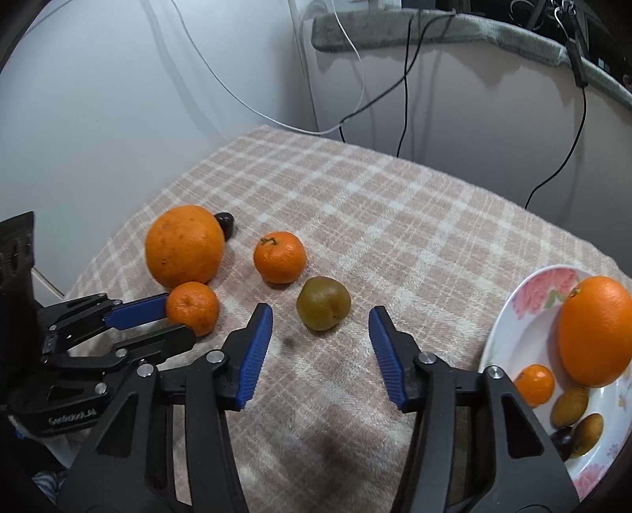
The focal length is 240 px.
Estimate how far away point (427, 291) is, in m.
0.153
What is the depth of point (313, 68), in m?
0.401
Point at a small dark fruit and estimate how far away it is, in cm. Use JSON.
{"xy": [227, 221], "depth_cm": 21.3}
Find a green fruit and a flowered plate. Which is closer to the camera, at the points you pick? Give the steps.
Green fruit: pixel (323, 303), depth: about 13.5 cm
Flowered plate: pixel (514, 344), depth: about 9.7 cm
Depths: 9.7 < 13.5
Closer to the camera: flowered plate
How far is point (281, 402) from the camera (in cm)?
12.0
